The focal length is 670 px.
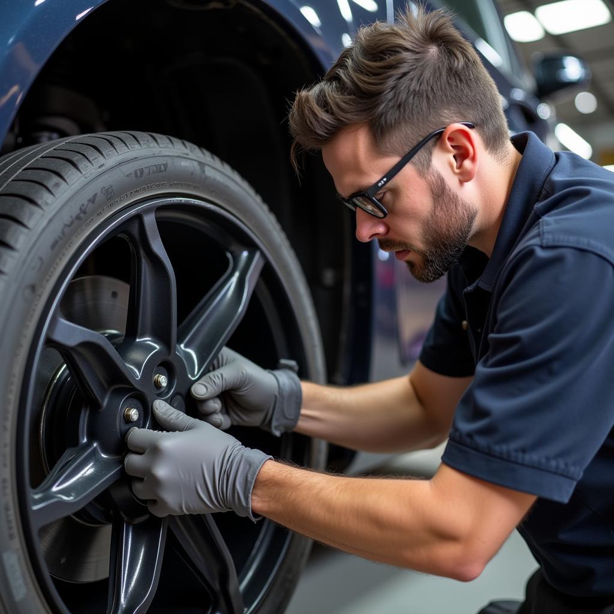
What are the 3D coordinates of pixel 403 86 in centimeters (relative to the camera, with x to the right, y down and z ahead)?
(15, -34, 102)

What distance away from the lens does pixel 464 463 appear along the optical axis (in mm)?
856

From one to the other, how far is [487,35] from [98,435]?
180cm

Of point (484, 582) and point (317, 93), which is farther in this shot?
point (484, 582)

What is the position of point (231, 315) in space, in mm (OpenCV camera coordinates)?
(-133, 14, 1177)

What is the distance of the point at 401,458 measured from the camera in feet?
8.19

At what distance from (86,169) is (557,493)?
72 cm

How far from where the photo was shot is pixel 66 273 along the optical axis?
838 millimetres

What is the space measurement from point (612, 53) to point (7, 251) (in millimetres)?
11768

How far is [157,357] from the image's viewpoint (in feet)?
3.37

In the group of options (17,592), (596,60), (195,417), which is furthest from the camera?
(596,60)

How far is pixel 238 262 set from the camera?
1.21 metres

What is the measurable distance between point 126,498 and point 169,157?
0.53 m

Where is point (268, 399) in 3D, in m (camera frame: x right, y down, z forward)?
(-0.07, 0.18, 1.28)

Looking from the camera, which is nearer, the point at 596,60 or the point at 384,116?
the point at 384,116

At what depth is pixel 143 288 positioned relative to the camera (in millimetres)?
1014

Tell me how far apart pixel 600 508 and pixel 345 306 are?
0.69m

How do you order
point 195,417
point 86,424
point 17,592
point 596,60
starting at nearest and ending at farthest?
point 17,592 < point 86,424 < point 195,417 < point 596,60

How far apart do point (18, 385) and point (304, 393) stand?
2.21 feet

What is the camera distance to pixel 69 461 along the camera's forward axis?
36.6 inches

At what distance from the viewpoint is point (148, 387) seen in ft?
3.35

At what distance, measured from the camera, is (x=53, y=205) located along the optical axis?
82 cm

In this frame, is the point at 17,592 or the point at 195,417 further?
the point at 195,417
